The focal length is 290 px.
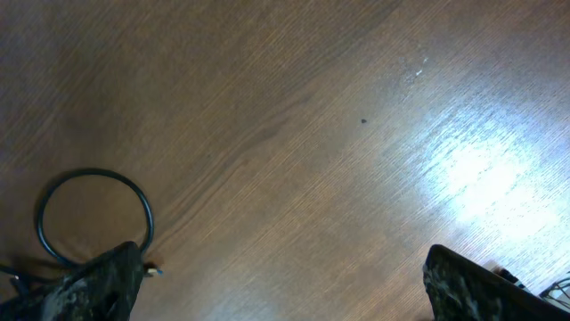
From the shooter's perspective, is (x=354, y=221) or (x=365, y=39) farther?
(x=354, y=221)

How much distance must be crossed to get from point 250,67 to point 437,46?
193mm

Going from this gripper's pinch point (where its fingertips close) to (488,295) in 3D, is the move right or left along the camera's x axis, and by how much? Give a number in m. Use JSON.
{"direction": "right", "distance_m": 0.048}

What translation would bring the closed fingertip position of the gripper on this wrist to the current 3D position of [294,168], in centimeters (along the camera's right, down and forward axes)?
(1.3, -2.4, 22.4)

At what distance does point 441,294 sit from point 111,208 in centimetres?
33.9

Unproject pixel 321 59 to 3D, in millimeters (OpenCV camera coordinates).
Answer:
(40, -102, 294)

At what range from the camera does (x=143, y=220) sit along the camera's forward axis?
329 mm

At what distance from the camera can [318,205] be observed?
32.9 cm

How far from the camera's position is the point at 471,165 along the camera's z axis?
12.69 inches

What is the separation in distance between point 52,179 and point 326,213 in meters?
0.307

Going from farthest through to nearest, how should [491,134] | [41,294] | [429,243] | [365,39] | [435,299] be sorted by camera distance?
1. [429,243]
2. [491,134]
3. [365,39]
4. [435,299]
5. [41,294]

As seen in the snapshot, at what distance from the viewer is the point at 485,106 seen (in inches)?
12.12

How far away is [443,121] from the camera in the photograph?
0.311 metres

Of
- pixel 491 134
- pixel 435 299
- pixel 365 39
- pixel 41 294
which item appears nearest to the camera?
pixel 41 294

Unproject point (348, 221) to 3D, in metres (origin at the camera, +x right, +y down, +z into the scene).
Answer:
(0.077, 0.072, 0.334)

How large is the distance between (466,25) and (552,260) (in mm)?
305

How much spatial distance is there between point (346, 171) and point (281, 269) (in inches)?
5.54

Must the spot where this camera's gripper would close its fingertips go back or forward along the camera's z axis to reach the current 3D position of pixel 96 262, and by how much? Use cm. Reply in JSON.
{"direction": "back", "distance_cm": 1.9}

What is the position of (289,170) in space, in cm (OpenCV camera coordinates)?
(0.7, 1.3, 31.9)

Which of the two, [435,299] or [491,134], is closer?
[435,299]

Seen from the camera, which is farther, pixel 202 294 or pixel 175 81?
pixel 202 294

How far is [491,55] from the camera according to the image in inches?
11.67

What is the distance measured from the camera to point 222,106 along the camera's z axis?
303mm

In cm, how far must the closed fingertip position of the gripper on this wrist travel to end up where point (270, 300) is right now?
29.6

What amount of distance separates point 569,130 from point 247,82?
35.6cm

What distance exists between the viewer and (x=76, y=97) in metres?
0.297

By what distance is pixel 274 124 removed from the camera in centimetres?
30.8
